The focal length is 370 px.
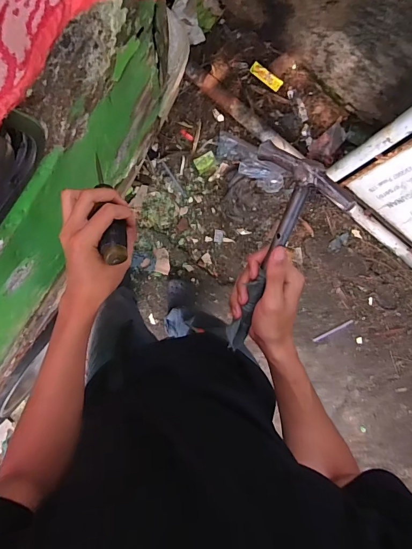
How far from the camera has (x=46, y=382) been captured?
0.419m

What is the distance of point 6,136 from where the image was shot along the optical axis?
415 mm

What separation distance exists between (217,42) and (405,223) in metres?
0.921

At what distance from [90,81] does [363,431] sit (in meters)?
1.561

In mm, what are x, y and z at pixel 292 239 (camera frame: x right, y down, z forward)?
(332, -133, 1415)

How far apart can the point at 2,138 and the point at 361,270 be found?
132.1 cm

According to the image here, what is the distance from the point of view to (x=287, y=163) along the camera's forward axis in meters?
0.340

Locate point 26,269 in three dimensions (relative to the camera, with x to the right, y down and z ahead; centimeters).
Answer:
(-28.7, -0.7, 58.6)

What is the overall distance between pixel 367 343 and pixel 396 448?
1.509 ft

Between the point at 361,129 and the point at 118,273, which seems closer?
the point at 118,273

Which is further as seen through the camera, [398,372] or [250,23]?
[398,372]

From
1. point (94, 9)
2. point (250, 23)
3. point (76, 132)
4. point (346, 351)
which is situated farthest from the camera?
point (346, 351)

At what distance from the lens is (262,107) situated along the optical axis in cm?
131.4

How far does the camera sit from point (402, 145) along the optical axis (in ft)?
3.371

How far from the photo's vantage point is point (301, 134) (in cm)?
133.1

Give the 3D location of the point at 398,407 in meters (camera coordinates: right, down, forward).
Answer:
(0.780, 0.540, 1.489)

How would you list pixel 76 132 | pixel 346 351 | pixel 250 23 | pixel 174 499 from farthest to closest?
1. pixel 346 351
2. pixel 250 23
3. pixel 174 499
4. pixel 76 132

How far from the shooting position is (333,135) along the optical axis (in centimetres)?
131.8

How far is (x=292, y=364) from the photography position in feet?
1.391

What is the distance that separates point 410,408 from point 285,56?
1.428m

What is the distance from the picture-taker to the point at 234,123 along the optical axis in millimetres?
1337

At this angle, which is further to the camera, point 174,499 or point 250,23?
point 250,23

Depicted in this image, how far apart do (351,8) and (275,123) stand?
0.396m
